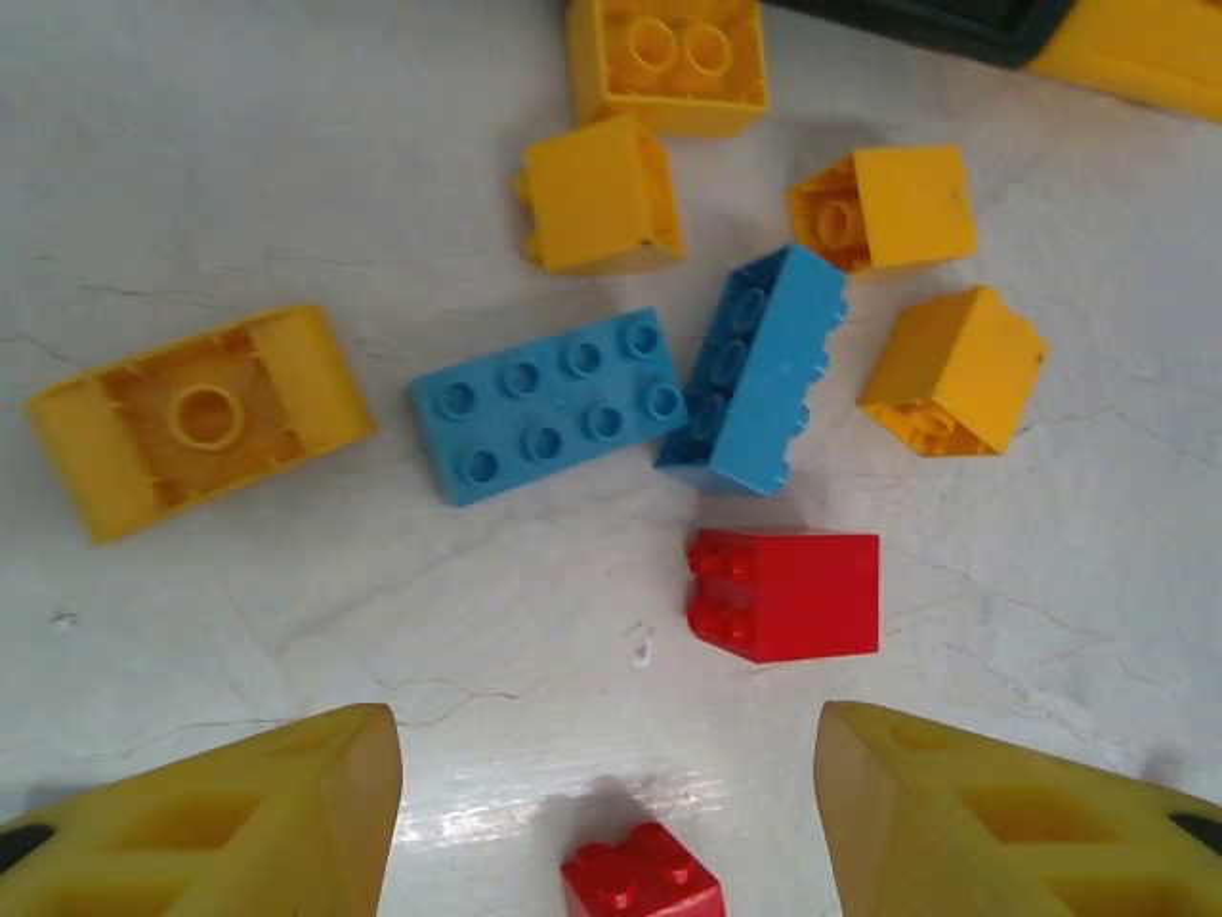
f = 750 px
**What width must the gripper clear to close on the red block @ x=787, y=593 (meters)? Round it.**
0.03 m.

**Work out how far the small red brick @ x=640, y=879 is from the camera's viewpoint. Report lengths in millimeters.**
182 mm.

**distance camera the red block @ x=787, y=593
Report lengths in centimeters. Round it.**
19 cm.

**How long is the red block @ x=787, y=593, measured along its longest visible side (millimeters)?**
50 mm.

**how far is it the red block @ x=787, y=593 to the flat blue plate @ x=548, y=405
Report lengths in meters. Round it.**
0.08 m.

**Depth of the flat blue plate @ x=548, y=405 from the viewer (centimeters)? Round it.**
18 cm.

